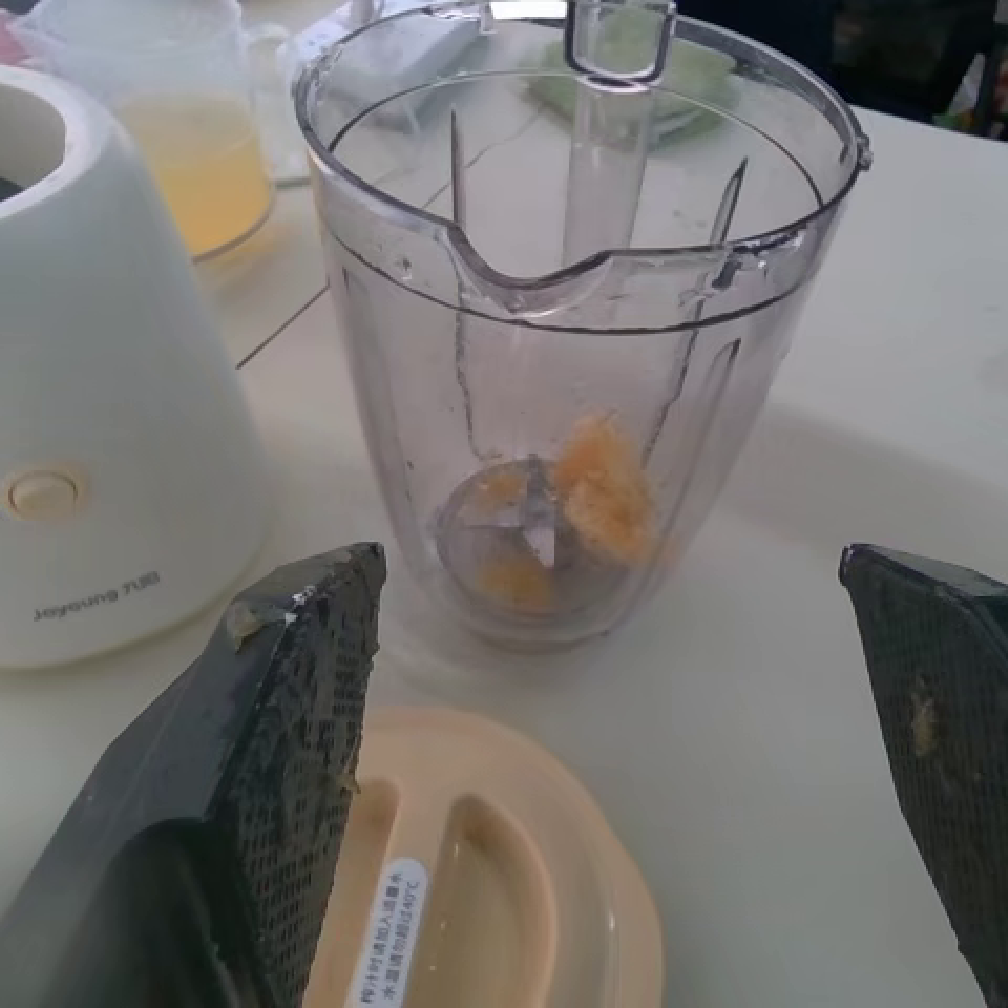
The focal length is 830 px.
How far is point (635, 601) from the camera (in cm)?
28.5
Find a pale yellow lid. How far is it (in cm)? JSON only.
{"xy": [488, 891], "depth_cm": 22.6}
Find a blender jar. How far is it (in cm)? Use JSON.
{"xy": [582, 200], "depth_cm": 25.5}
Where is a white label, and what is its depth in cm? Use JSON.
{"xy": [400, 901], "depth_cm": 20.2}
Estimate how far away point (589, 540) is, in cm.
23.6
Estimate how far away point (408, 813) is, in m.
0.221
